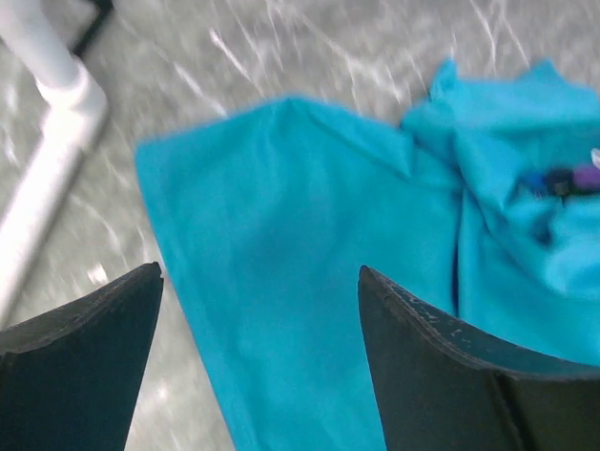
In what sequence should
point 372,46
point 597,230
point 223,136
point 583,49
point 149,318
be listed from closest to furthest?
1. point 149,318
2. point 597,230
3. point 223,136
4. point 372,46
5. point 583,49

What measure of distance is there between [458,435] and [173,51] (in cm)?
33.5

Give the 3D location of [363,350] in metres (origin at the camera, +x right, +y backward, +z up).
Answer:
(0.044, -0.289, -0.086)

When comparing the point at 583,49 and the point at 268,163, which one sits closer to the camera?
the point at 268,163

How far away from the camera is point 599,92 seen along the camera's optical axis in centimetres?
37.0

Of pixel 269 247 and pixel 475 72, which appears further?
pixel 475 72

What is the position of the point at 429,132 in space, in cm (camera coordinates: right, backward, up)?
(9.2, -30.0, 6.7)

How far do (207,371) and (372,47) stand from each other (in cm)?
28.6

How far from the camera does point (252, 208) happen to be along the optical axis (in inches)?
12.00

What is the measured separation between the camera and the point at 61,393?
0.08 meters

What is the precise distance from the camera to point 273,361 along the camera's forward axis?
0.28 metres

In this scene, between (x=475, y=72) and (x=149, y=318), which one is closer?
(x=149, y=318)

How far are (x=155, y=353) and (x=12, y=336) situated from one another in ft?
0.72

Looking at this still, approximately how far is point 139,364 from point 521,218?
9.47 inches

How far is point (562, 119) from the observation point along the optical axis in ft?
1.09

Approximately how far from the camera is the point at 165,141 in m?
0.30

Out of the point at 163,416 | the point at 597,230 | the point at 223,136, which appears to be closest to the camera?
the point at 597,230

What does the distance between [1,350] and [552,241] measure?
0.915 feet

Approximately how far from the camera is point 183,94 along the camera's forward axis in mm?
319

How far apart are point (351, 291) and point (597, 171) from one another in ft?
0.57

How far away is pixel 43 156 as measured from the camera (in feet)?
0.88

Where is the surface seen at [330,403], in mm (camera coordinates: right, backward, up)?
(20, -278, -120)

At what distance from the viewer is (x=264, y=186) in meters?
0.31
